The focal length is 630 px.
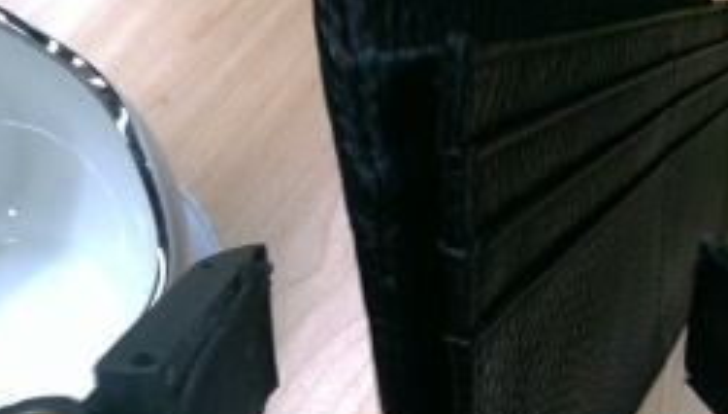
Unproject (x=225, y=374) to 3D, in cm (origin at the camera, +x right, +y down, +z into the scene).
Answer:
(-1.7, 2.1, 8.0)

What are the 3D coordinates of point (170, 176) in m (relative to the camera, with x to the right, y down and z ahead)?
(-0.051, -0.008, 0.173)

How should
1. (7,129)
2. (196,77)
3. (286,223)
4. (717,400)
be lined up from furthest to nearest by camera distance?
1. (196,77)
2. (286,223)
3. (7,129)
4. (717,400)

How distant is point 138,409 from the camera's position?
68 millimetres

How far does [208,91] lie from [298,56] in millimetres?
42

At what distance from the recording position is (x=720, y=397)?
88 millimetres

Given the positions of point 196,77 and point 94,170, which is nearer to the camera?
point 94,170

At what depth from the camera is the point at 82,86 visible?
167 millimetres

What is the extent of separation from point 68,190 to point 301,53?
119mm

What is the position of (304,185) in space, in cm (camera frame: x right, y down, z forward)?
(-2.3, -0.8, 25.6)

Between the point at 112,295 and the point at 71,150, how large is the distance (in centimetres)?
4.9

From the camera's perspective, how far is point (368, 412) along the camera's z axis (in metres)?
0.211

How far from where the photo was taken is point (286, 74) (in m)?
0.284

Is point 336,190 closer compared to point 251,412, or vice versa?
point 251,412

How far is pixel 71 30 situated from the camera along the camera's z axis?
0.969ft

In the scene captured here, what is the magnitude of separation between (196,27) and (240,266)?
0.230m

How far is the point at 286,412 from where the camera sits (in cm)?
21.1

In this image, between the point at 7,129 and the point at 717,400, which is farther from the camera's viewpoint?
the point at 7,129

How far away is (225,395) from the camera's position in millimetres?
80

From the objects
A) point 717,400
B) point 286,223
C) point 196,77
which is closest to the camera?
point 717,400

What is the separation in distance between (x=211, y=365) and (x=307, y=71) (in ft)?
0.734

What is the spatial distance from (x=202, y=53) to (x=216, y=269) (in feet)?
0.709

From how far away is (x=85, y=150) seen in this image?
0.198 metres
